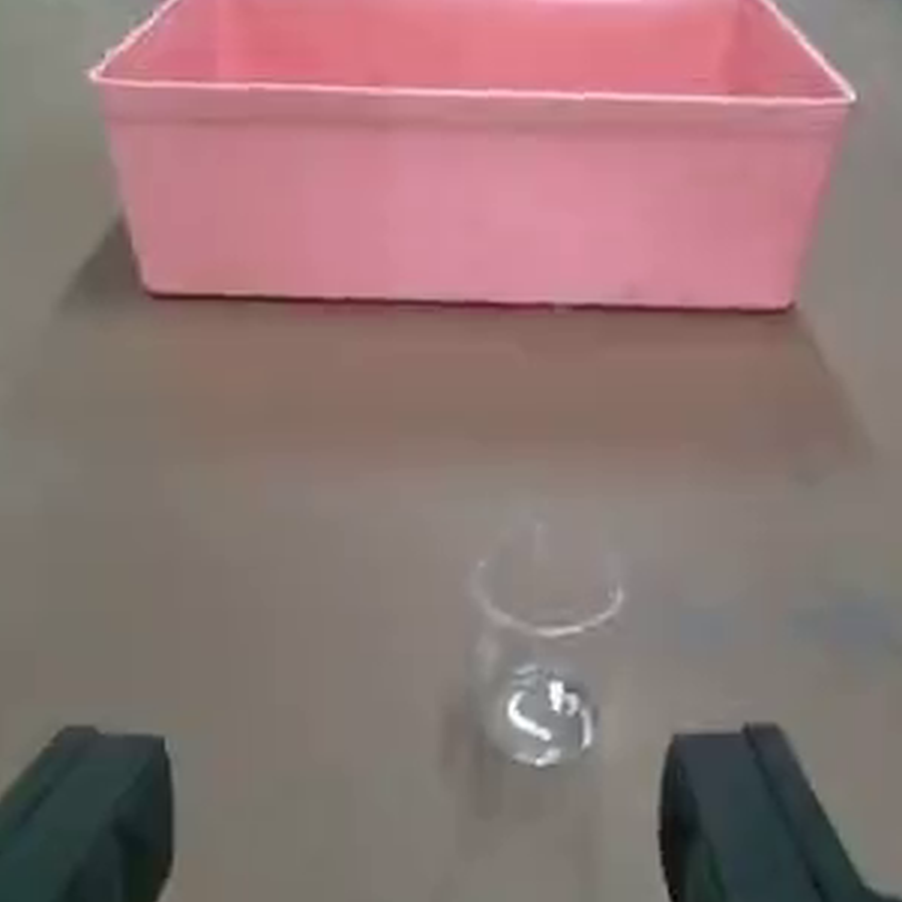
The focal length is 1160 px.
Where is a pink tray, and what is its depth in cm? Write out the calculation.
Position in the image: (331, 133)
Edges: (108, 126), (839, 145)
Apparent size = √((839 - 108)² + (145 - 126)²) = 731 px
Actual size ≈ 30.4 cm
Depth = focal length · actual size / apparent size = 1160 · 30.4 / 731 = 48.2 cm
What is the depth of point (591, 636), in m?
0.348
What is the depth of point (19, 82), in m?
0.797
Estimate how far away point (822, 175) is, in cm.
49.4
